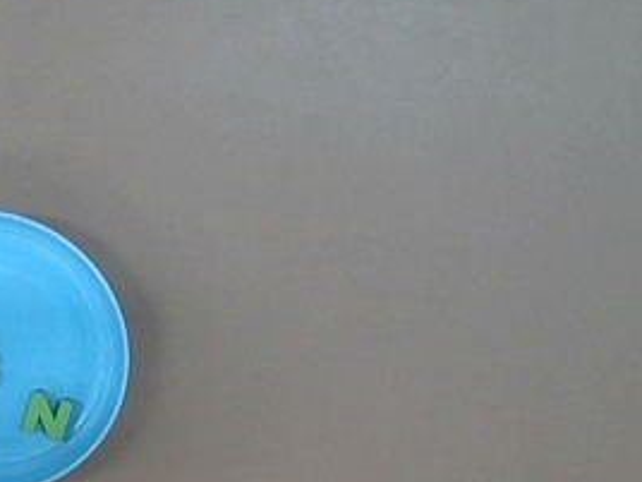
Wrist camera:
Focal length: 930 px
What distance separates the point at column 600, row 334 from the point at column 34, row 147?
A) 131.6 centimetres
B) 40.4 centimetres
C) 22.4 centimetres
D) 72.9 centimetres
=> B) 40.4 centimetres
What's the range from the camera to the point at column 600, row 334?
A) 120.3 centimetres
B) 67.2 centimetres
C) 37.5 centimetres
=> B) 67.2 centimetres
What's the range from the camera to the point at column 63, row 214?
A) 61.2 centimetres
B) 32.0 centimetres
=> A) 61.2 centimetres
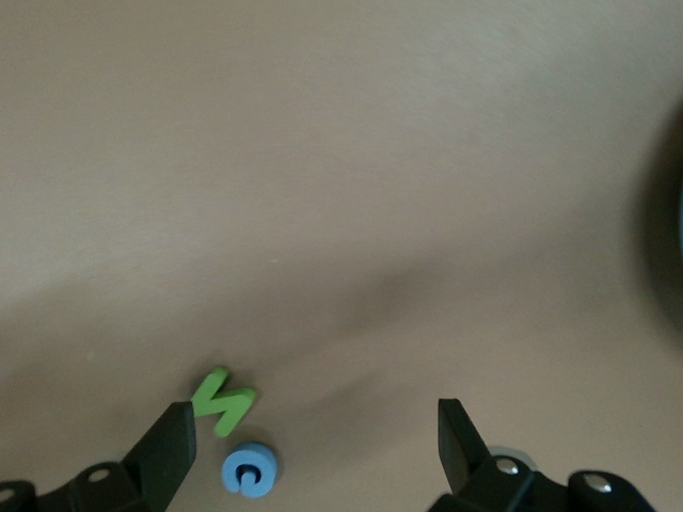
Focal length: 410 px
What distance separates the point at column 183, row 222 from the point at column 471, row 218?
A) 15.4 centimetres
B) 33.1 centimetres
=> A) 15.4 centimetres
What's the range from the camera to the point at column 211, row 274?
A) 39.6 centimetres
B) 13.3 centimetres
C) 22.9 centimetres
=> C) 22.9 centimetres
What's the range from the camera to the point at column 471, row 218?
A) 6.1 centimetres
B) 11.4 centimetres
C) 21.4 centimetres
=> C) 21.4 centimetres
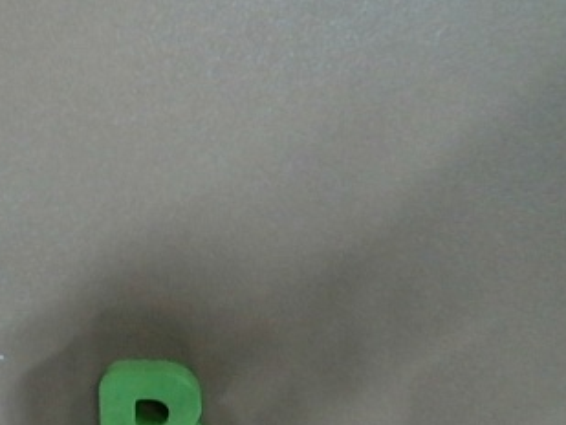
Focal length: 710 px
What distance separates the point at column 533, row 288 from the point at column 334, row 54?
A) 12.0 centimetres
B) 6.7 centimetres
=> B) 6.7 centimetres
What's the range from the camera to the point at column 334, row 54?
A) 15.3 centimetres
B) 29.3 centimetres
=> A) 15.3 centimetres
What's the range from the camera to the point at column 317, row 365?
A) 10.4 centimetres
B) 25.0 centimetres
C) 6.7 centimetres
D) 16.1 centimetres
=> D) 16.1 centimetres
